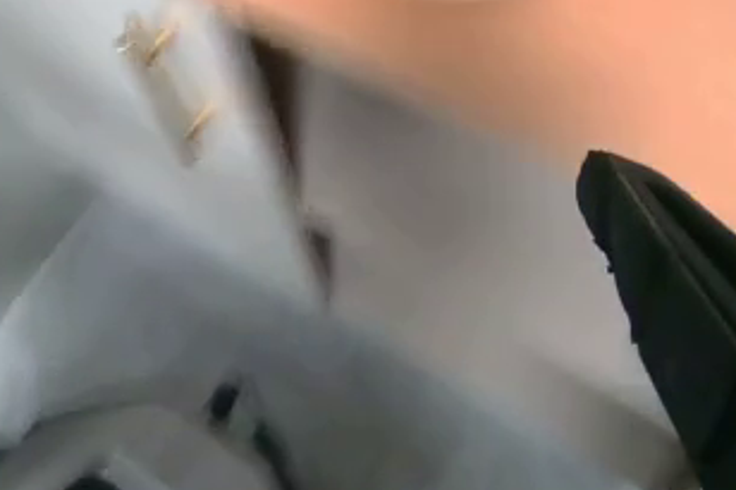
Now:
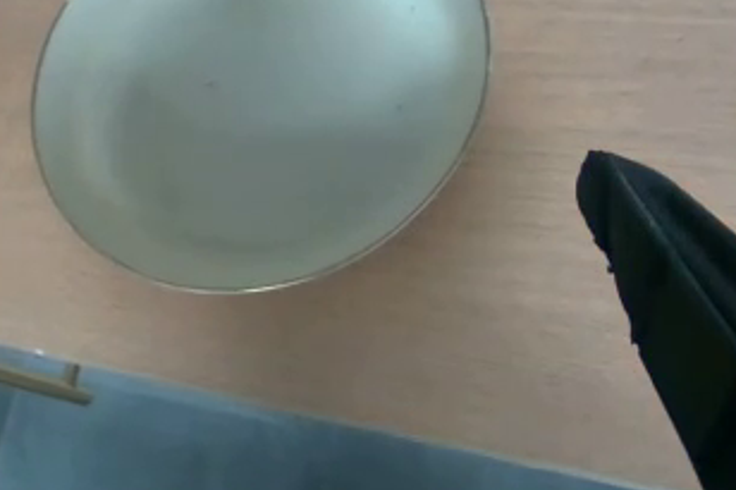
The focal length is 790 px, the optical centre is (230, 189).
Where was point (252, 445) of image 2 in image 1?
[275, 328]
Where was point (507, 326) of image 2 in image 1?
[602, 95]
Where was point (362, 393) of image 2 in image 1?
[473, 105]
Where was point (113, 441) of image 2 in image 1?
[156, 280]
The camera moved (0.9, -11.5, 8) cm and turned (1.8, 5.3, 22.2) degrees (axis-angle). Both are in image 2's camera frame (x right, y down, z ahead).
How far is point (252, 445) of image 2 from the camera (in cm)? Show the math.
Same point in image 1: (275, 328)
Lens distortion: small
Corrected for the turn = (275, 328) rotated by (-1.8, -5.3, -22.2) degrees = (258, 339)
Shift in y = 339 - 445 = -106 px
Pixels from centre = 339 - 189 = 150 px
Depth = (focal length * move down - pixels from centre * move ahead) / shift = (790 * (-11.5) - 150 * 8) / (-106) = (-9085 - 1200) / (-106) = -10285 / (-106) = 97.0 cm
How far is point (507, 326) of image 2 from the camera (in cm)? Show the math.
Same point in image 1: (602, 95)
Lens distortion: small
Corrected for the turn = (602, 95) rotated by (-1.8, -5.3, -22.2) degrees = (461, 8)
Shift in y = 8 - 326 = -318 px
Pixels from centre = 8 - 189 = -181 px
Depth = (focal length * move down - pixels from centre * move ahead) / shift = (790 * (-11.5) - (-181) * 8) / (-318) = (-9085 - (-1448)) / (-318) = -7637 / (-318) = 24.0 cm
